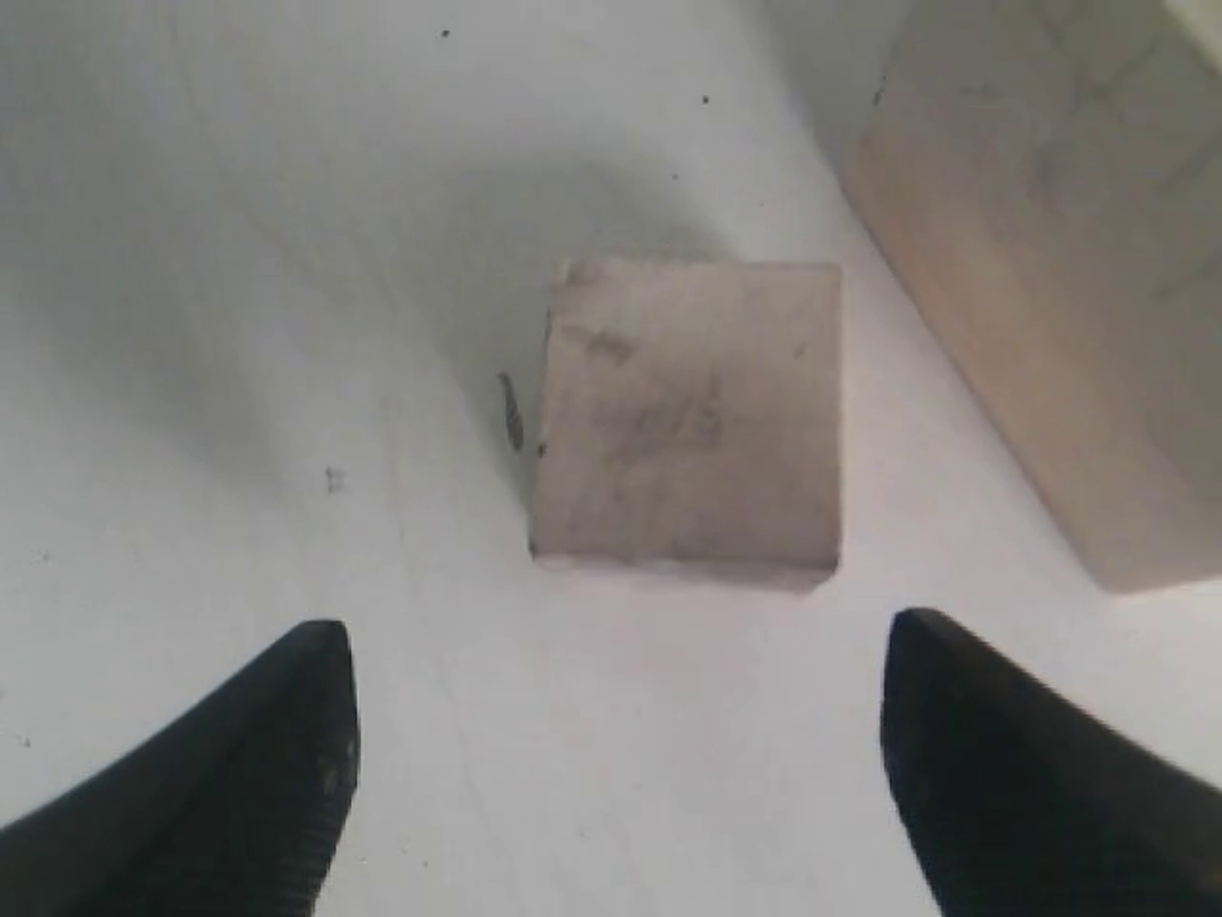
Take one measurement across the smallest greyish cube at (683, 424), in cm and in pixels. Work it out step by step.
Physical size: about 4.0 cm
Edge pixels: (679, 562), (689, 261)
Size in pixels = sqrt((689 - 679)^2 + (562 - 261)^2) = 301 px
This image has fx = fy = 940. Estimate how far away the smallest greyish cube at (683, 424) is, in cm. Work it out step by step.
Depth = focal length * physical size / size in pixels = 940 * 4.0 / 301 = 12.5 cm
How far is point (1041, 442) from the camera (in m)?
0.14
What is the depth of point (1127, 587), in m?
0.14
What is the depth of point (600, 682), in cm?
15.0
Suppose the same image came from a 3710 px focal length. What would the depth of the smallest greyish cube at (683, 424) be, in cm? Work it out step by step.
Depth = focal length * physical size / size in pixels = 3710 * 4.0 / 301 = 49.3 cm
